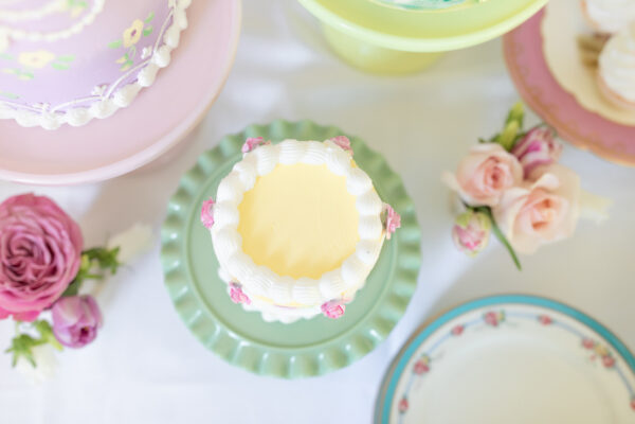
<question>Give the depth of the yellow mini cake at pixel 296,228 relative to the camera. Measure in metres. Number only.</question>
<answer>0.626</answer>
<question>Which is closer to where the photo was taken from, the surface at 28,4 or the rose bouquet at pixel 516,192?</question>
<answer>surface at 28,4</answer>
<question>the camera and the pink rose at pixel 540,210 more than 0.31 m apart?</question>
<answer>Yep.</answer>
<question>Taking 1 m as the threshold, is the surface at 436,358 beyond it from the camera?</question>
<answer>Nope.</answer>
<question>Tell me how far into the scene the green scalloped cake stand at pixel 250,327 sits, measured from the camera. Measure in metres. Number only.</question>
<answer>0.707</answer>
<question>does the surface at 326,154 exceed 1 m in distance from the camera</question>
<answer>Nope.</answer>
